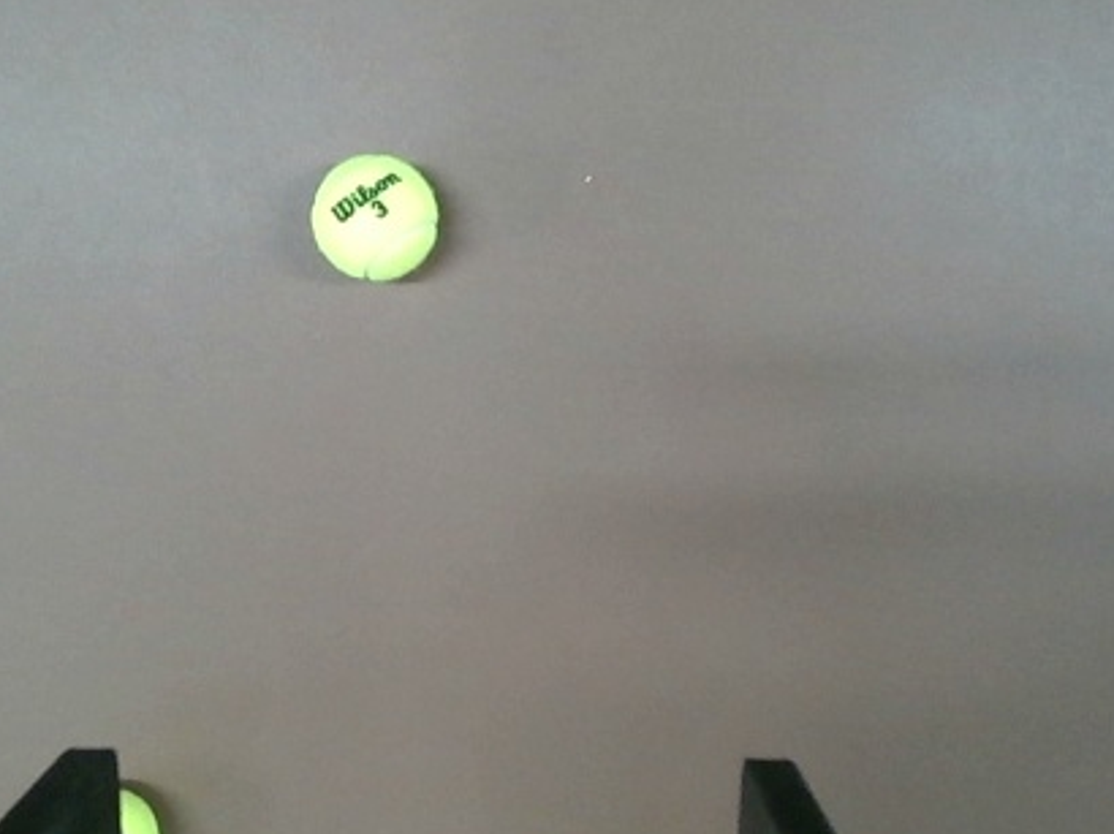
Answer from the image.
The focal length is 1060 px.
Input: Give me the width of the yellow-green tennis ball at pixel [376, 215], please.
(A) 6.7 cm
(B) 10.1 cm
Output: (A)
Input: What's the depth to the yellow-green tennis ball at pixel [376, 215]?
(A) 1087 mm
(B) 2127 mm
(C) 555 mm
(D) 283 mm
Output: (C)
